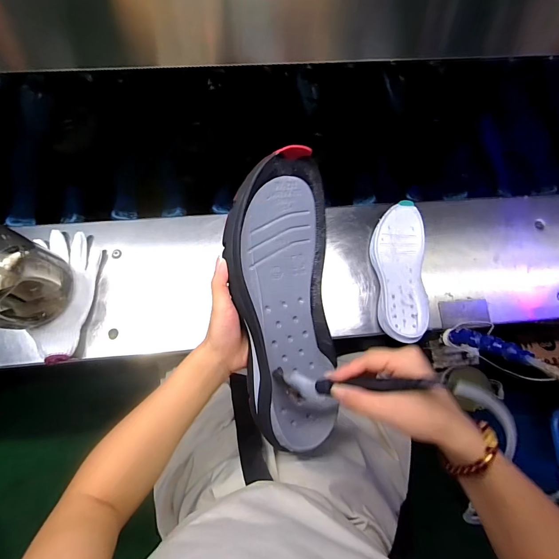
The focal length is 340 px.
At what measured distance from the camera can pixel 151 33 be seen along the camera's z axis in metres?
0.600

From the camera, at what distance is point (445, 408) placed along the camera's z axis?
0.285m

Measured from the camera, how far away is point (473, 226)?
61.8 centimetres

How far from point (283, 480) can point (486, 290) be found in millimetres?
477

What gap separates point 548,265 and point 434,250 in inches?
7.99

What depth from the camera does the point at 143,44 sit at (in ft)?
2.010

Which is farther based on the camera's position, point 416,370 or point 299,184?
point 299,184

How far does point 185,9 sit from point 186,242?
0.387m

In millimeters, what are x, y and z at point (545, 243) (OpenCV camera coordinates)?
(479, -64, 612)

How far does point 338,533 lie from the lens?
0.277m

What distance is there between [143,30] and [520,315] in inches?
32.67

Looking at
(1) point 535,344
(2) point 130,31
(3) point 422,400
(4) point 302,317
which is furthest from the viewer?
(1) point 535,344

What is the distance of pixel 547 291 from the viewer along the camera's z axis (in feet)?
1.982

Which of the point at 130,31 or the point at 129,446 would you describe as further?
the point at 130,31

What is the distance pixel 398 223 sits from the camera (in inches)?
23.34

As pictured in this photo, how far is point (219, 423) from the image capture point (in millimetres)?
500

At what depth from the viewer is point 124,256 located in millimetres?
587

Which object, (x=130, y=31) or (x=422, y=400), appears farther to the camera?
(x=130, y=31)

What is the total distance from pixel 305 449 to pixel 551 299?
0.529 metres

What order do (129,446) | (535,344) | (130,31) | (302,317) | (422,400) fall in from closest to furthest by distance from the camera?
(422,400)
(129,446)
(302,317)
(130,31)
(535,344)

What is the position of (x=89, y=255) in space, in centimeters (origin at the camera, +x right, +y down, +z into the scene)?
(-32.2, -4.0, 57.6)

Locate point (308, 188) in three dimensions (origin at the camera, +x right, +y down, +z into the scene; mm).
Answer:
(33, -102, 381)

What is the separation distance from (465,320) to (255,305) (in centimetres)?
41.0
